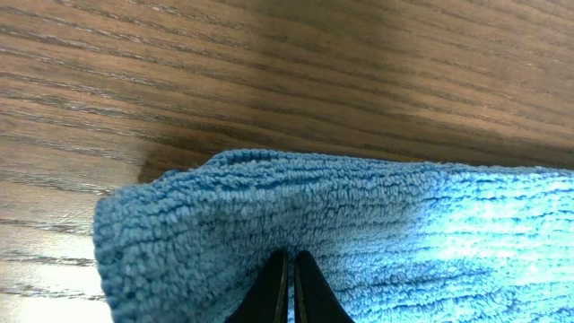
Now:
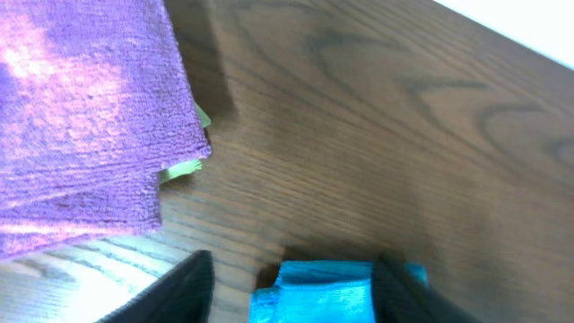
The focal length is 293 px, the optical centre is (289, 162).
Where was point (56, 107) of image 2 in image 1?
out of view
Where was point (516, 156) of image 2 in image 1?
out of view
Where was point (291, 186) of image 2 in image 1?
out of view
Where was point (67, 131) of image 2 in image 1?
out of view
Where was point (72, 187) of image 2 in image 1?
out of view
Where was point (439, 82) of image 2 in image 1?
out of view
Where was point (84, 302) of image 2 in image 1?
out of view
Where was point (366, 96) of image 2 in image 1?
out of view
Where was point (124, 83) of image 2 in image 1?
out of view
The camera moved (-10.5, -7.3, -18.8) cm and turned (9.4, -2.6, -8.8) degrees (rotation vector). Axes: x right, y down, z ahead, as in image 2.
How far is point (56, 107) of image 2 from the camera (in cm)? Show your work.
In image 1: out of view, so can't triangulate
Depth: about 15.2 cm
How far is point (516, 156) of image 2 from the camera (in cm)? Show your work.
In image 1: out of view, so can't triangulate
Depth: about 32.8 cm
